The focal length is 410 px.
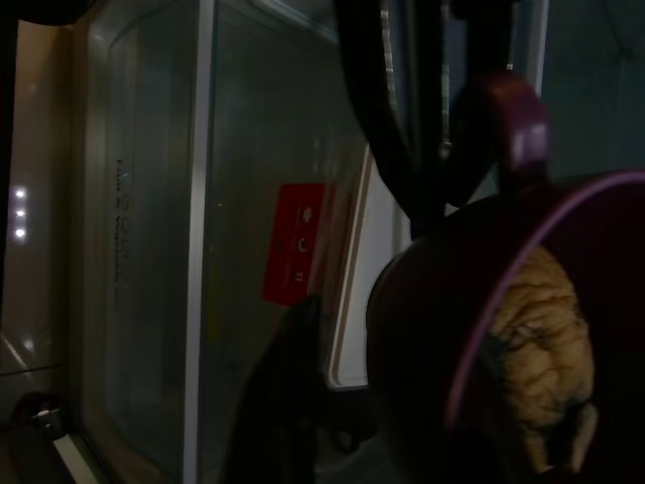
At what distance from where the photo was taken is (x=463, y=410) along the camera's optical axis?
81 mm

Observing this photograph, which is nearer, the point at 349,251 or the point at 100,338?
the point at 349,251

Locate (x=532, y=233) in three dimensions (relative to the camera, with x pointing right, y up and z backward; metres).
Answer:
(0.042, 0.001, -0.081)

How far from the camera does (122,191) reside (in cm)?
47.5

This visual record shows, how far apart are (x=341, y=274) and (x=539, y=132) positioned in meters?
0.214

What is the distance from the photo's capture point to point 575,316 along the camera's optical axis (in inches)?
4.13

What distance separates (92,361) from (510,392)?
0.524 meters

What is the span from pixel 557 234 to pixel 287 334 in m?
0.081

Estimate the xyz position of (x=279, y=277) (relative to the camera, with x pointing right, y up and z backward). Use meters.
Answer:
(-0.038, -0.036, -0.357)

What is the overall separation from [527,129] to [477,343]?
0.042 metres

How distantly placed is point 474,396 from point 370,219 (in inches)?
8.56

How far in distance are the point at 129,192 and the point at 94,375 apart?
0.747ft

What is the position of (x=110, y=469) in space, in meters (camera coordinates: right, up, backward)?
(-0.217, -0.238, -0.415)

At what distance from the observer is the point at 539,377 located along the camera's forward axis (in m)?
0.099

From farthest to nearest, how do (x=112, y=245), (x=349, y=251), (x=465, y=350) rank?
(x=112, y=245)
(x=349, y=251)
(x=465, y=350)

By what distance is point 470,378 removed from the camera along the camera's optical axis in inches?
3.39

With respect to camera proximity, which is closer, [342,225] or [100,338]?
[342,225]

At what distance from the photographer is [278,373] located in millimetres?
77

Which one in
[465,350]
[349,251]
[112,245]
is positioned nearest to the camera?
[465,350]

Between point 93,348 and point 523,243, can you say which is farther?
point 93,348

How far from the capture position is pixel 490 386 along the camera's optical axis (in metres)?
0.086

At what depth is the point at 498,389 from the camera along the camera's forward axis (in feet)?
0.284

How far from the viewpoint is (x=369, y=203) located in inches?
11.58
